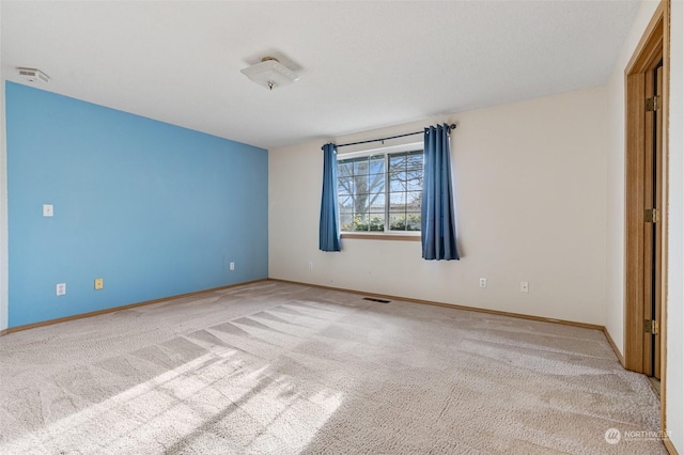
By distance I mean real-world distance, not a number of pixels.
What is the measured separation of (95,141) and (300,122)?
2.26 metres

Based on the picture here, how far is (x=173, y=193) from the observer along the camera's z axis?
4.23 metres

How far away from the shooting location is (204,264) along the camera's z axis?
4.62 metres

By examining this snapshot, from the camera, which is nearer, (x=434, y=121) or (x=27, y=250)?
(x=27, y=250)

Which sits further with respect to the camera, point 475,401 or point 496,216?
point 496,216

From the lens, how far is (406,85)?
3002 mm

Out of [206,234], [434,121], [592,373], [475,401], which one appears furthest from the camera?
[206,234]

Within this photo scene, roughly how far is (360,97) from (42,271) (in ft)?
11.6

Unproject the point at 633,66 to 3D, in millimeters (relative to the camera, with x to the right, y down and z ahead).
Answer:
(1872, -1034, 2074)

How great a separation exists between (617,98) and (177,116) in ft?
14.3

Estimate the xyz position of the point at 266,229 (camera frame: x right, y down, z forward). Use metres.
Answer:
(-1.31, 0.03, 5.60)

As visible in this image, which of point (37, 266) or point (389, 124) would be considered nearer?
point (37, 266)

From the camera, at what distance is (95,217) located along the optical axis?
11.5ft

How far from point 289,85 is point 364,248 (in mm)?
2388

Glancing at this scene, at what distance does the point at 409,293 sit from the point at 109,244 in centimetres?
358

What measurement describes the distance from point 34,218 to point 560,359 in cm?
469

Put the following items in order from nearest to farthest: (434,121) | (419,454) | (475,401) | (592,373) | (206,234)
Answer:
(419,454)
(475,401)
(592,373)
(434,121)
(206,234)

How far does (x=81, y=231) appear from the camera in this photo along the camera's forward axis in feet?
11.1

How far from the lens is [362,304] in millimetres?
3984

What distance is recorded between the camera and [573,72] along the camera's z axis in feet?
8.95

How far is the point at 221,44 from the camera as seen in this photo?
2293mm

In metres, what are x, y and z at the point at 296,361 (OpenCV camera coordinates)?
(-0.33, 0.98, 2.35)

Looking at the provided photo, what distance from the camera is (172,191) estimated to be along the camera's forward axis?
4.21m
